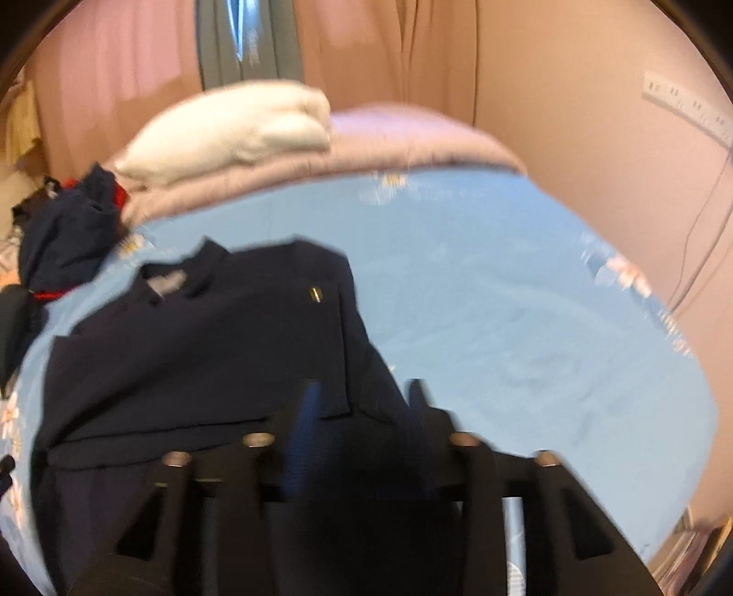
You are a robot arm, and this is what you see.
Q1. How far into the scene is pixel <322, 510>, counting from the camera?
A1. About 16.4 centimeters.

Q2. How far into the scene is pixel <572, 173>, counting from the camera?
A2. About 71.7 centimeters.

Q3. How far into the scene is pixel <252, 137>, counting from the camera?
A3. About 46.5 centimeters.

